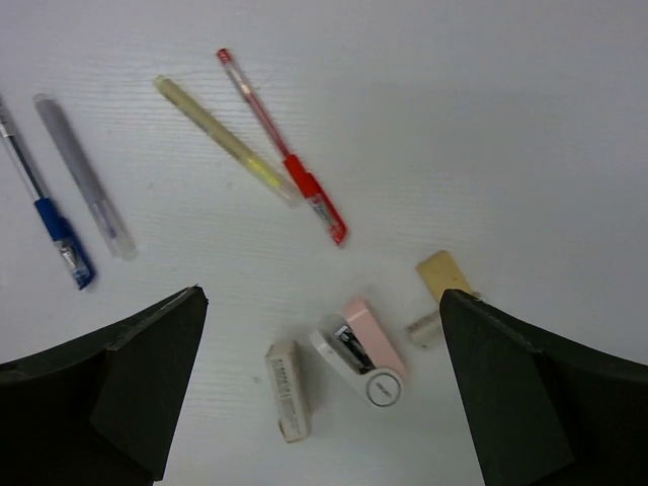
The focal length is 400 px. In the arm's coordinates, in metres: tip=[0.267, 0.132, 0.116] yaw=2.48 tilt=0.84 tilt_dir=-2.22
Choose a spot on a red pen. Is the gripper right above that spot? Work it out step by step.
Red pen: at (305, 179)
Going straight down, the gripper lands at: (325, 269)
Gap right in the picture ≈ -0.013 m
Gap up in the picture ≈ 0.058 m
Picture right, in the arm's axes = (cos(yaw), sin(yaw)) = (cos(2.48), sin(2.48)) = (-0.789, 0.614)
Picture up, in the arm's axes = (-sin(yaw), cos(yaw)) = (-0.614, -0.789)
Move = gap right · picture right + gap up · picture up = -0.013 · (-0.789, 0.614) + 0.058 · (-0.614, -0.789) = (-0.025, -0.054) m
Target = tip + move = (0.267, 0.132) + (-0.025, -0.054) = (0.242, 0.078) m
Length of the move = √((-0.025)² + (-0.054)²) = 0.060 m
Lined up (within 0.02 m)? 0.060 ≥ 0.02, so no
